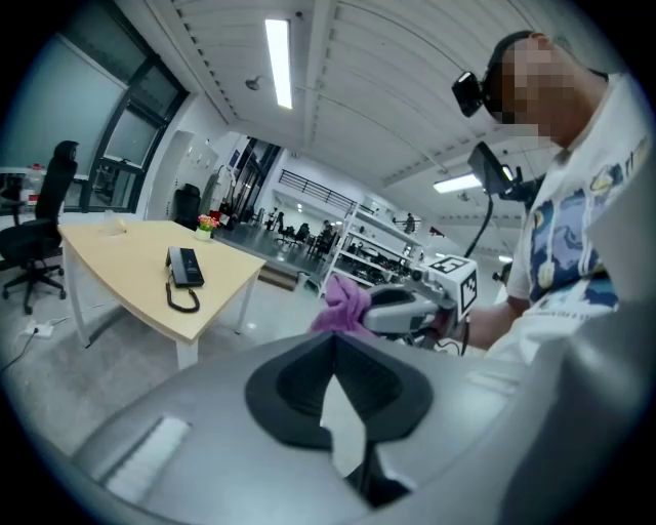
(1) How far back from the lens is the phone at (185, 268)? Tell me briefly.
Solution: Approximately 0.46 m.
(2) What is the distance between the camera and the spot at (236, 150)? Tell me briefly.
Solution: Depth: 3.13 m.
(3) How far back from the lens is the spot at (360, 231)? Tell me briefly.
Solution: About 2.94 m from the camera.
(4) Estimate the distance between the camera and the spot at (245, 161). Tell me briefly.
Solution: 4.21 m from the camera.
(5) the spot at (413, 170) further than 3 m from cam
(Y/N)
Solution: N.
